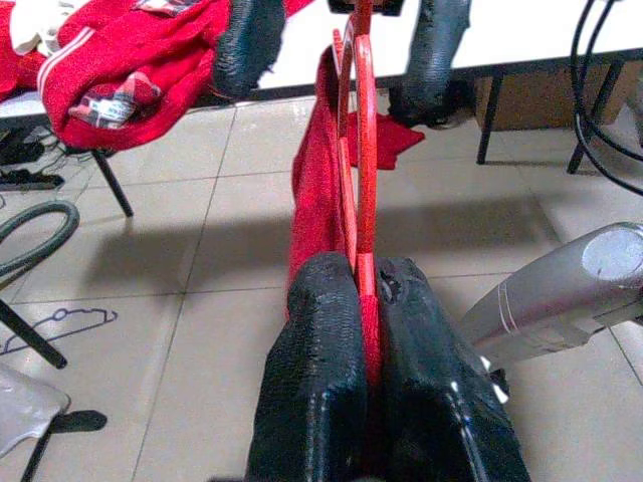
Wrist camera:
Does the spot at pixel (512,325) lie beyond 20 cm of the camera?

yes

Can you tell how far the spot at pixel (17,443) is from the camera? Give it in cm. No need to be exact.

88 cm

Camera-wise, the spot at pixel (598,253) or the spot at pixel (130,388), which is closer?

the spot at pixel (598,253)

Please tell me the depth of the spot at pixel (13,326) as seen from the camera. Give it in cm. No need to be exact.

88 cm

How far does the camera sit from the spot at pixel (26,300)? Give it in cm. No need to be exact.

118 cm

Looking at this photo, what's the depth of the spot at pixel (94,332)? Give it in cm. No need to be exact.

109 cm

